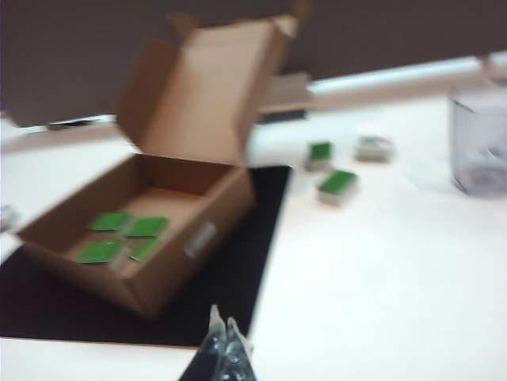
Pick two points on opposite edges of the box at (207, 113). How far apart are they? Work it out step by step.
True span ≈ 41.4 cm
Edge pixels: (87, 289), (273, 18)
Span in the image = √((273 − 87)² + (289 − 18)²) = 329 px
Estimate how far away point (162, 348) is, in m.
0.31
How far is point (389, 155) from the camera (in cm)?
47.1
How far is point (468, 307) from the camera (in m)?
0.28
